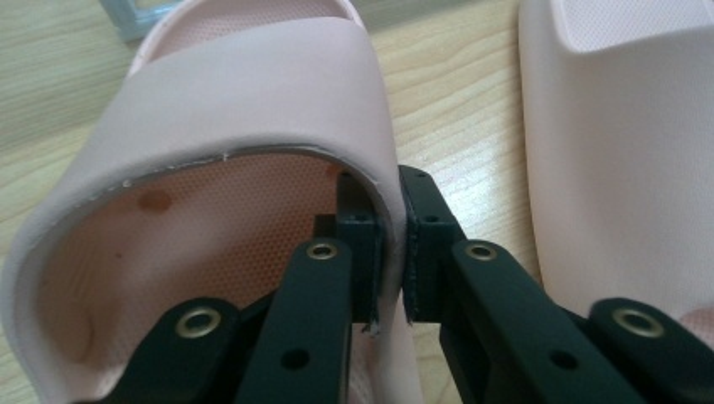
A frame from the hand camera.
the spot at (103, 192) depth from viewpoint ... 0.067m
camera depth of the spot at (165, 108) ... 0.076m
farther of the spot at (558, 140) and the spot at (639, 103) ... the spot at (558, 140)
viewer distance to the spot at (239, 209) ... 0.133m
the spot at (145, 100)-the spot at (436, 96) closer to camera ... the spot at (145, 100)
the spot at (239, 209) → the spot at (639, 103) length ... 0.134m
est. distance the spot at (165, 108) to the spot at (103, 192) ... 0.021m
